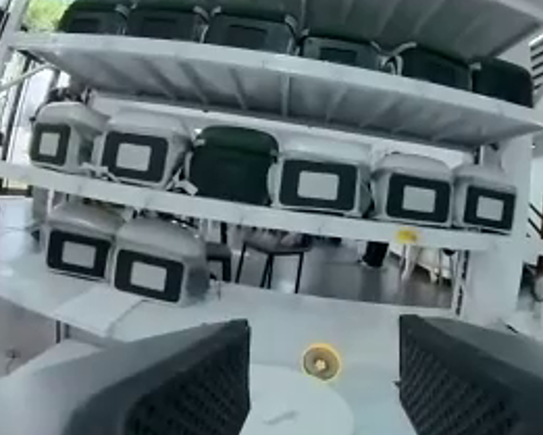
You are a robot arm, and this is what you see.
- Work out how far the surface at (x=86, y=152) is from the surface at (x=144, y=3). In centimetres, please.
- about 57.0 cm
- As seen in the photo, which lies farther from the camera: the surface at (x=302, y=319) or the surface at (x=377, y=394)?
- the surface at (x=302, y=319)
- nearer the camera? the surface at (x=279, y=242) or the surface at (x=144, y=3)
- the surface at (x=144, y=3)
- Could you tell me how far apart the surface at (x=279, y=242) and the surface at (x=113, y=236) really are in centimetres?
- about 143.0 cm
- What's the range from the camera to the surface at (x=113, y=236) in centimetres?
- about 113.3 cm
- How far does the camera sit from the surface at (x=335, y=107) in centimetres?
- about 115.3 cm
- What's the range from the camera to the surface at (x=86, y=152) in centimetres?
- about 105.8 cm
